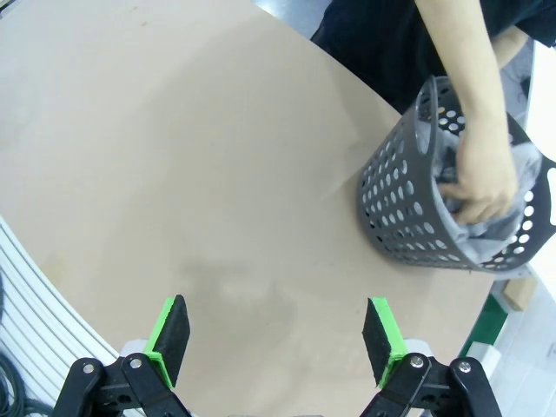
Operator: In this image, which is closer: the spot at pixel (x=214, y=384) or the spot at pixel (x=263, y=52)?
Robot: The spot at pixel (x=214, y=384) sits closer.
Operator: Camera-wise, the spot at pixel (x=22, y=353) or the spot at pixel (x=217, y=25), which is closer?
Robot: The spot at pixel (x=22, y=353), it seems.
Operator: I'd like the distance from the camera to the spot at pixel (x=137, y=132). Roughly is fine.
Robot: Estimated at 42 cm.
Operator: What's the distance from my viewpoint to the spot at pixel (x=21, y=285)? Roughly is fine.
Robot: 34 cm from the camera.
